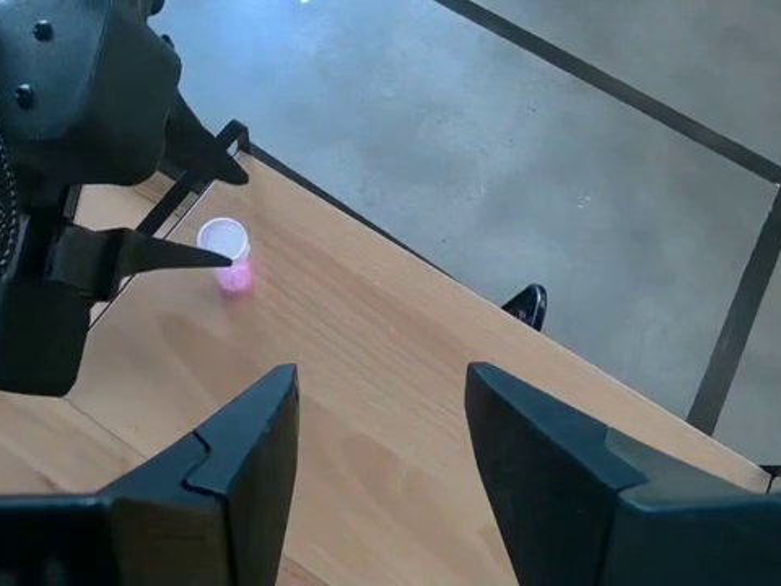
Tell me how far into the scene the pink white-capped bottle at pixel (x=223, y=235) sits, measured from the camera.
284 mm

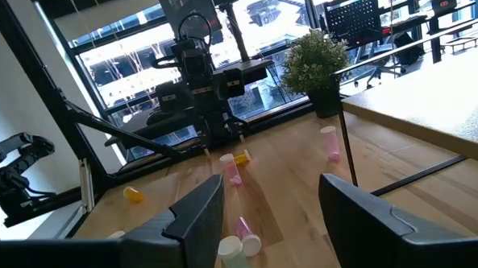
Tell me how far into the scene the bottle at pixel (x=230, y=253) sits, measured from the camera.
268 mm

